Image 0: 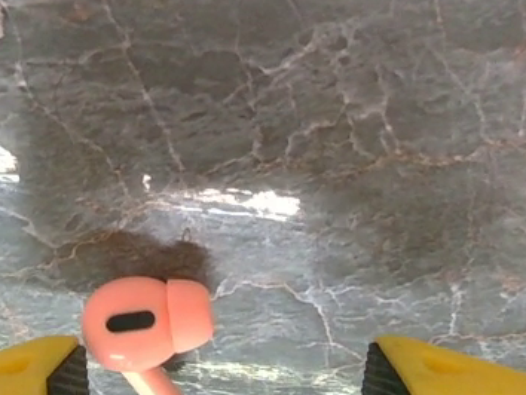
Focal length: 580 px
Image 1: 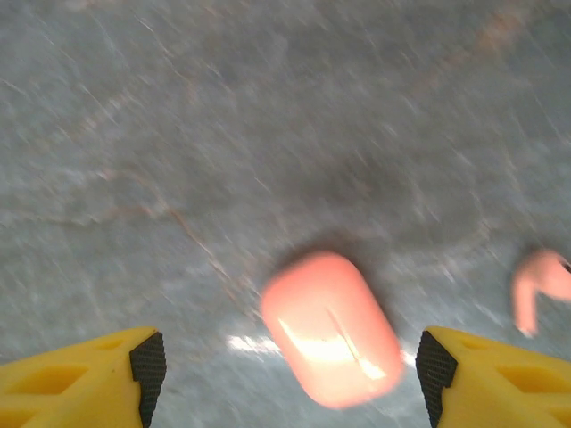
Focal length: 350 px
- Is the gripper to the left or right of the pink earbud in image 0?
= right
